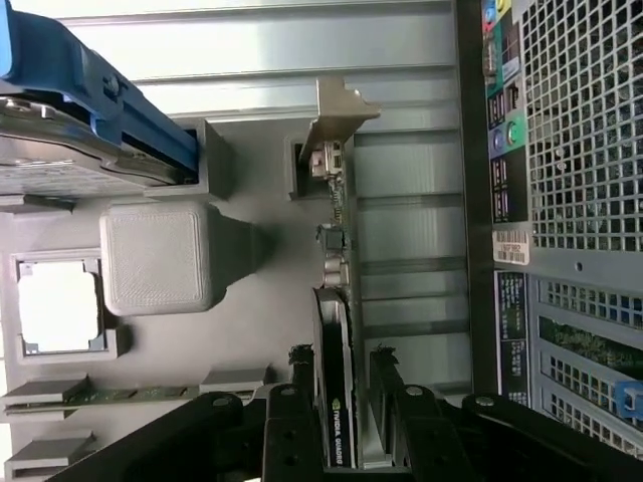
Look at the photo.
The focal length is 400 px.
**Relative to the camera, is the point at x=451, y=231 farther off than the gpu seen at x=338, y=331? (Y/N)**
Y

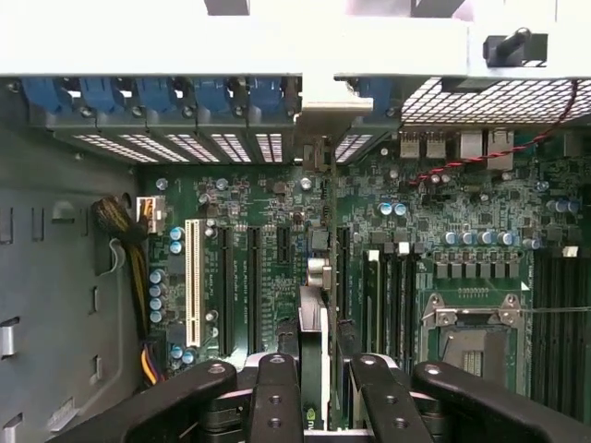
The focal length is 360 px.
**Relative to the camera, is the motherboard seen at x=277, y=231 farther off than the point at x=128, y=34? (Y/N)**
Y

